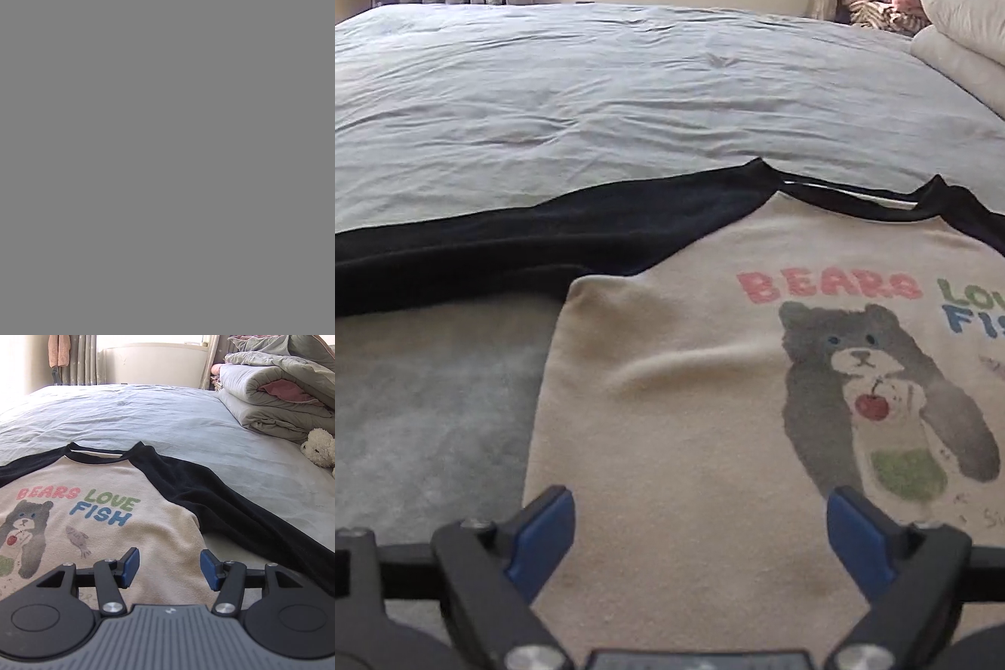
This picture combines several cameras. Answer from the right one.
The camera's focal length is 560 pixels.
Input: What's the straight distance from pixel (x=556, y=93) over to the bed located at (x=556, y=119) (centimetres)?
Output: 10.6 centimeters
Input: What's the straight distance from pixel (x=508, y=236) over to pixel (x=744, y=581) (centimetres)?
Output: 24.1 centimeters
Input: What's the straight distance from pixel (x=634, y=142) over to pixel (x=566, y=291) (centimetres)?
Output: 23.6 centimeters
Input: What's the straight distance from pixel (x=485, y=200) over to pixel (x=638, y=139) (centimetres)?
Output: 16.2 centimeters
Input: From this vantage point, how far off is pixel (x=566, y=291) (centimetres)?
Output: 28.2 centimeters
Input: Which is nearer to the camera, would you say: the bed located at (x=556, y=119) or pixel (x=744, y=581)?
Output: pixel (x=744, y=581)
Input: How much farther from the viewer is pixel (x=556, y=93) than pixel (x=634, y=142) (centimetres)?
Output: 13.0 centimeters
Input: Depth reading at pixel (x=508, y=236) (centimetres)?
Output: 32.6 centimeters
